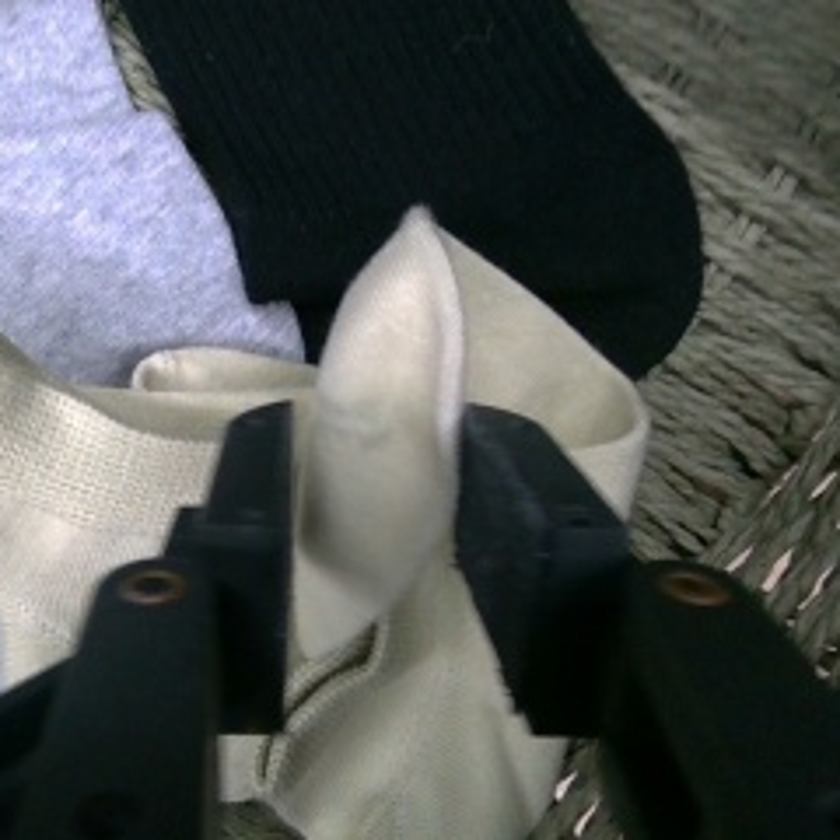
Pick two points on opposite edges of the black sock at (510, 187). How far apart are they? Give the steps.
Physical size ~ 8.7 cm
Edge pixels: (215, 187), (687, 187)
Apparent size = 687 - 215 = 472 px
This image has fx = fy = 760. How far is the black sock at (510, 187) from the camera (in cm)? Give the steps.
Depth = focal length * physical size / apparent size = 760 * 8.7 / 472 = 14.0 cm
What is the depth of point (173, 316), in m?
0.140
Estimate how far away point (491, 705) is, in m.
0.142
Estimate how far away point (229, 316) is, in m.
0.142
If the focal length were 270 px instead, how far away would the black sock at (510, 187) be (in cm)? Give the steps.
Depth = focal length * physical size / apparent size = 270 * 8.7 / 472 = 5.0 cm
